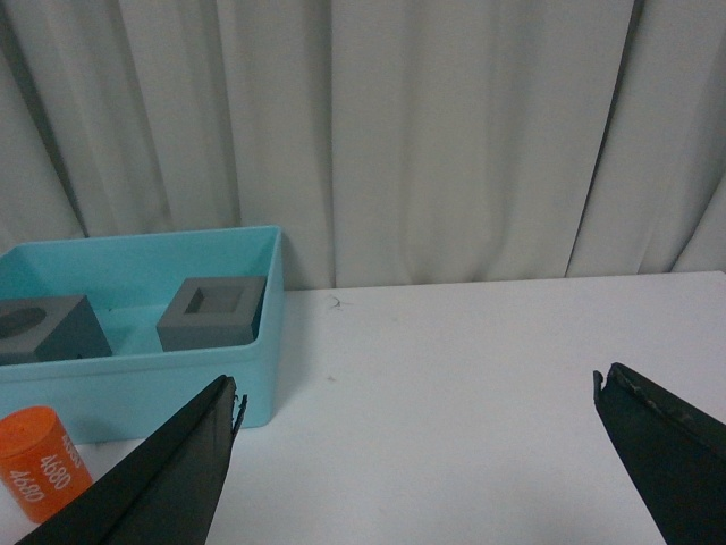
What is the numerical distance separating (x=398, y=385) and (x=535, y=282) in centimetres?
28.2

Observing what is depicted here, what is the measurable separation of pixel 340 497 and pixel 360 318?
0.790ft

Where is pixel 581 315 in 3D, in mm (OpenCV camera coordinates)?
(272, 46, 562)

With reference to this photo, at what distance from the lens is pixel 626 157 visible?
0.522 metres

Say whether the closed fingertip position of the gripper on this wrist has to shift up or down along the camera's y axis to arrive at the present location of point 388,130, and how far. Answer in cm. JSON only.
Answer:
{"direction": "up", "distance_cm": 18.5}

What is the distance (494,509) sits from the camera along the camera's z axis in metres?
0.350

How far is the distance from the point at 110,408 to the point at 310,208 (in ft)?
0.997

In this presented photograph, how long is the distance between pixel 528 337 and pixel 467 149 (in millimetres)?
232

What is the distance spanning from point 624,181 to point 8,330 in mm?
696

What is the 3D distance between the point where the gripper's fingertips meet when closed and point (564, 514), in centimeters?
32.7

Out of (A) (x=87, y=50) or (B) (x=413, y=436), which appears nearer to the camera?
(B) (x=413, y=436)

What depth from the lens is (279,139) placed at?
1.657ft

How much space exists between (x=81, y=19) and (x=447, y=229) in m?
0.453

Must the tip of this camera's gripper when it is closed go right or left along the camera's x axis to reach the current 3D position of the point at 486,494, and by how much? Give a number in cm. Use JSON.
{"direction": "right", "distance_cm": 9.0}

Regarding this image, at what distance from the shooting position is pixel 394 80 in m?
0.465

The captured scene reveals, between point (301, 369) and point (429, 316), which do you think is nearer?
point (301, 369)

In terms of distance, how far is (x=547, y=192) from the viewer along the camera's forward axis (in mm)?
552

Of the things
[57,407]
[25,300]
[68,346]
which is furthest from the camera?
[25,300]

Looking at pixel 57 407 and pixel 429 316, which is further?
pixel 429 316

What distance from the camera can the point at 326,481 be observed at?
37.3 cm

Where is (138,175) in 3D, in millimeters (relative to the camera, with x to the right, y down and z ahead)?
(-265, -121, 529)

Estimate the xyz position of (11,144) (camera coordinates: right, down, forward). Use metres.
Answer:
(-0.389, -0.147, 0.494)

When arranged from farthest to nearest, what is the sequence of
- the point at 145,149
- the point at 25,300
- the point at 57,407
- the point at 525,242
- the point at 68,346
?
the point at 525,242 > the point at 145,149 > the point at 25,300 > the point at 68,346 > the point at 57,407

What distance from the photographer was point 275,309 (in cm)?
47.6

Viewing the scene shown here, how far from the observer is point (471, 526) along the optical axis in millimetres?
338

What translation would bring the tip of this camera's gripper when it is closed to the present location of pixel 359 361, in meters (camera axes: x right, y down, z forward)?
(-0.013, 0.070, 0.398)

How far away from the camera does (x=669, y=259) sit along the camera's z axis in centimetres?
63.6
